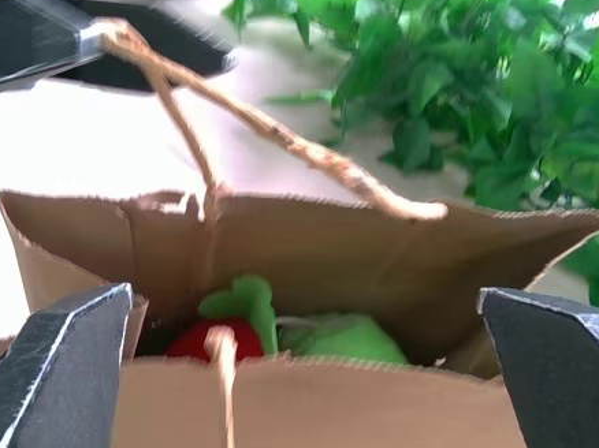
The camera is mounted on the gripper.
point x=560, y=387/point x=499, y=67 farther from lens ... Point x=499, y=67.
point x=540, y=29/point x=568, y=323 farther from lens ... Point x=540, y=29.
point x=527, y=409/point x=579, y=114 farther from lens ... Point x=579, y=114.
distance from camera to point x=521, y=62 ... 48.4cm.
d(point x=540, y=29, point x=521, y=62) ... 3.3cm.
